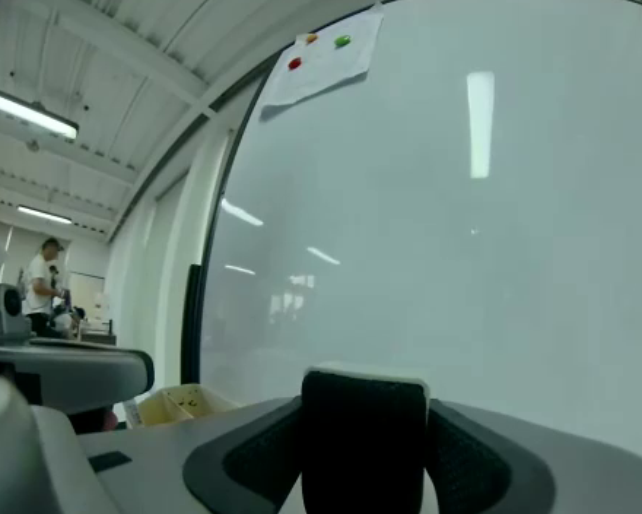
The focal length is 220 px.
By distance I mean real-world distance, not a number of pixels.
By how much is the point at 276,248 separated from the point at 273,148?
158mm

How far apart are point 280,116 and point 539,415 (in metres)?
0.444

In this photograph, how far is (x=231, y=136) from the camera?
181.0 cm

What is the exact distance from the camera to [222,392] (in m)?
0.234

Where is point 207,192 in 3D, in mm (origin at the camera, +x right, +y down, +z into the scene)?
(-865, -500, 1648)

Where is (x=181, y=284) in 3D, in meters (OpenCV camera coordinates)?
(-0.944, 0.156, 1.416)

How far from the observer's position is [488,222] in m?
0.123

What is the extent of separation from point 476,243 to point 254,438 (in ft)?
0.524

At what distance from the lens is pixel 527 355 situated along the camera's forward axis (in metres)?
0.086

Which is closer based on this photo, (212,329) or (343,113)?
(343,113)

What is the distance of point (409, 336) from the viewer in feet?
0.438

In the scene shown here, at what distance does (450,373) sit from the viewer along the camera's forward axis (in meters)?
0.111

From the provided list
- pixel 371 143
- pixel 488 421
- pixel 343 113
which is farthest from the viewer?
pixel 343 113

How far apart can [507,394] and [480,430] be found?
0.071m

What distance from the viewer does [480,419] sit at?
0.184ft

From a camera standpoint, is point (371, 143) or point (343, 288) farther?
point (371, 143)

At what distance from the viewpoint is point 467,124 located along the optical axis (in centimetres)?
15.0

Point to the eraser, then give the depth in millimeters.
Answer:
(362, 473), 71 millimeters
